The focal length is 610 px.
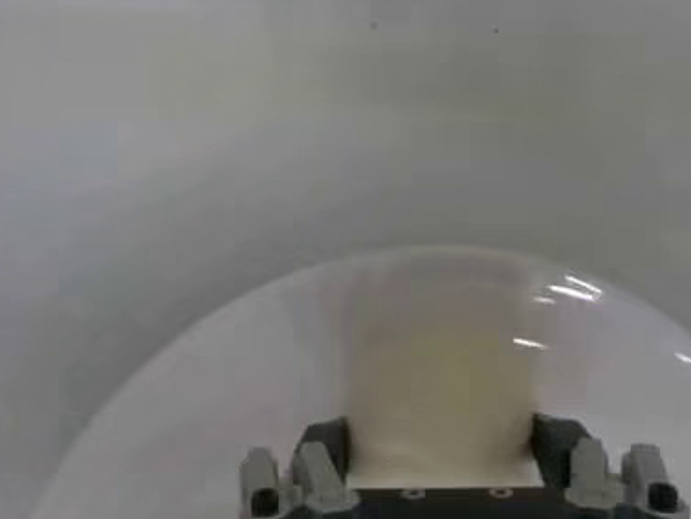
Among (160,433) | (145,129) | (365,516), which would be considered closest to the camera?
(365,516)

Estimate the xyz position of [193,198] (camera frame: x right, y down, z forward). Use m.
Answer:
(-0.058, -0.023, 0.244)

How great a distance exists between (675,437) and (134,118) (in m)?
0.251

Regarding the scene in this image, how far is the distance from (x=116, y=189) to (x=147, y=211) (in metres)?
0.014

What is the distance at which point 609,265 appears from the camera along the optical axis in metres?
0.247

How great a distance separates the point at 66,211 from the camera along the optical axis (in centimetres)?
24.2

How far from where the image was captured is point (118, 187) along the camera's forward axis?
9.57 inches

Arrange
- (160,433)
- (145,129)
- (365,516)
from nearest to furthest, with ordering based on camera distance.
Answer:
(365,516) < (160,433) < (145,129)

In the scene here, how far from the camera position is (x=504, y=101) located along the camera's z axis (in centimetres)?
25.1

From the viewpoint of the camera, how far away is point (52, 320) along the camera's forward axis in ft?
0.782

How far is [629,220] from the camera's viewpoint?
9.80 inches

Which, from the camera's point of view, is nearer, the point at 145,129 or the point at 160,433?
the point at 160,433

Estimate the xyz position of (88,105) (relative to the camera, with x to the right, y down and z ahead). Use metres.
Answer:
(-0.097, -0.058, 0.245)

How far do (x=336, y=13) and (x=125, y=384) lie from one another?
16.4cm

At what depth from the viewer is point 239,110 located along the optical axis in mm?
247

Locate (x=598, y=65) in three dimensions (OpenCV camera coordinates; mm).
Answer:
(109, -84, 253)

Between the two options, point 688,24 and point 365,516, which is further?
point 688,24

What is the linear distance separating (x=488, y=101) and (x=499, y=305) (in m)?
0.086

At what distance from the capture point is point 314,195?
0.805 feet

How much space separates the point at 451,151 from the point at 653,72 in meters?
0.098

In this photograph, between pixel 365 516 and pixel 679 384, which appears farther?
pixel 679 384

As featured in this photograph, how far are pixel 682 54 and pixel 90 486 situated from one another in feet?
0.967

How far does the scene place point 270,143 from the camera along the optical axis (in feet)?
0.809
